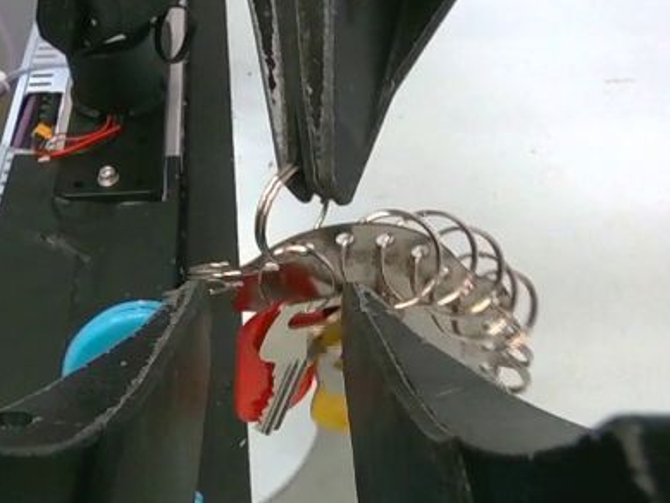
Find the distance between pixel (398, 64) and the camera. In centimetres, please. Looks like 15.1 cm.
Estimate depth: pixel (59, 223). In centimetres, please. About 41.1 cm.
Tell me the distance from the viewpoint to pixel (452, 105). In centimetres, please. 51.9 cm from the camera.
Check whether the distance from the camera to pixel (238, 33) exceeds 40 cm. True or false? true
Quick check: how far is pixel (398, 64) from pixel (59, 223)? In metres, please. Just about 0.322 m.
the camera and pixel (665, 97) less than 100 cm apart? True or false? true
